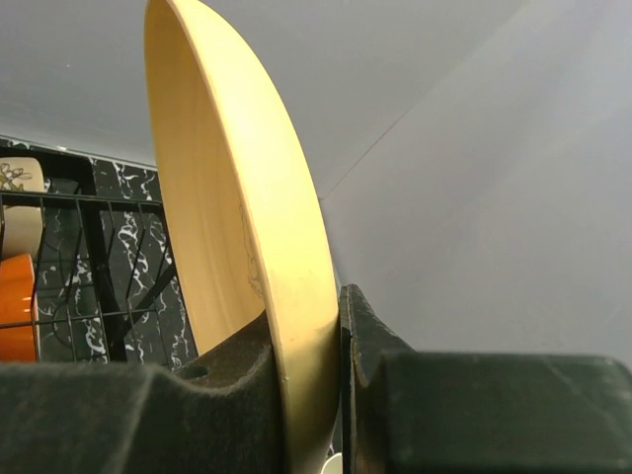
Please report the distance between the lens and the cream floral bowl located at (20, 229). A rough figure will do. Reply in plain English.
In this image, the depth of the cream floral bowl located at (20, 229) is roughly 44 centimetres.
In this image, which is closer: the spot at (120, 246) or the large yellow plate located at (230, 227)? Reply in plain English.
Between the large yellow plate located at (230, 227) and the spot at (120, 246), the nearer to the camera turns out to be the large yellow plate located at (230, 227).
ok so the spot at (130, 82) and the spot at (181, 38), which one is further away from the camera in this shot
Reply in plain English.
Between the spot at (130, 82) and the spot at (181, 38), the greater distance from the camera belongs to the spot at (130, 82).
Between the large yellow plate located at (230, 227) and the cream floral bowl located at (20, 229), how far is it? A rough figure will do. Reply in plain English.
A straight line from the cream floral bowl located at (20, 229) to the large yellow plate located at (230, 227) would be 33 centimetres long.
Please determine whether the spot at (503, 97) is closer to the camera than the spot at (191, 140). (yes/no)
No
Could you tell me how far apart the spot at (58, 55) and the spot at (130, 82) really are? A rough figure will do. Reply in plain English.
Going straight from the spot at (58, 55) to the spot at (130, 82) covers 9 centimetres.
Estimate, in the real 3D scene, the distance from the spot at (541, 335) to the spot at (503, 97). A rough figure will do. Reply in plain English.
Between the spot at (541, 335) and the spot at (503, 97), the distance is 38 centimetres.
